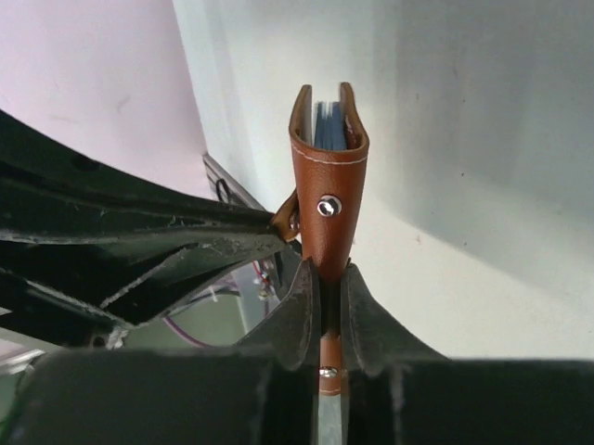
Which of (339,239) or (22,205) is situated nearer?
(339,239)

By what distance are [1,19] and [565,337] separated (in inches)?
31.00

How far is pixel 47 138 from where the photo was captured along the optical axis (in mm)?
157

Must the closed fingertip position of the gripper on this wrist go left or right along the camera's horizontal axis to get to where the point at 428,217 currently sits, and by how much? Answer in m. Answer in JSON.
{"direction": "right", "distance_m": 0.055}

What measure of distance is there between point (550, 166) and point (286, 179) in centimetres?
28.2

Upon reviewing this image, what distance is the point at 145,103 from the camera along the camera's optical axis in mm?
734

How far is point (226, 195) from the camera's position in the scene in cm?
64.5

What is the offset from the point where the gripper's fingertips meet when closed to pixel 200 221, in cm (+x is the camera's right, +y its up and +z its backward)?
(-5.1, 1.8, -1.3)

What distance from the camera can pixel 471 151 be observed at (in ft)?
0.529

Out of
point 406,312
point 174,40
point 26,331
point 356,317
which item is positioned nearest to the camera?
point 356,317

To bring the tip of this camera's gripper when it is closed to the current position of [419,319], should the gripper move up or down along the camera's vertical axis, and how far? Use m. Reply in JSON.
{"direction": "down", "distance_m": 0.043}

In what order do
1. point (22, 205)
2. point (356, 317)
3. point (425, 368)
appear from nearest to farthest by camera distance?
point (425, 368) → point (356, 317) → point (22, 205)

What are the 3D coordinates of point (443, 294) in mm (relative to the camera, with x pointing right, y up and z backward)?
(79, -39, -209)

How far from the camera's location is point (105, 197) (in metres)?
0.155

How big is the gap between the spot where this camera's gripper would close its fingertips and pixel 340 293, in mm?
43

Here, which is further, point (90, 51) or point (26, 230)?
point (90, 51)

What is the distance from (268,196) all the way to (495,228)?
32.9 centimetres

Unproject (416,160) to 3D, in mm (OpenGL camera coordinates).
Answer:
(60, 31, -197)

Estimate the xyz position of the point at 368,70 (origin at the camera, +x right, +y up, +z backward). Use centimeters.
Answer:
(3.9, 8.2, -21.3)

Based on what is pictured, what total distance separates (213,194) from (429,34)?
2.326ft

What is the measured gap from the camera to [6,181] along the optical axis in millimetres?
141

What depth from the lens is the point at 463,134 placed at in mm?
163

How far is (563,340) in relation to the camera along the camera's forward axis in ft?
0.471

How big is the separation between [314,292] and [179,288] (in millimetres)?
98

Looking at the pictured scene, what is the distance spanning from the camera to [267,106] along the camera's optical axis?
1.252 feet

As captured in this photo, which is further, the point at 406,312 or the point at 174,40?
the point at 174,40

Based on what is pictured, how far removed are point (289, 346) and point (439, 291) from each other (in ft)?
0.521
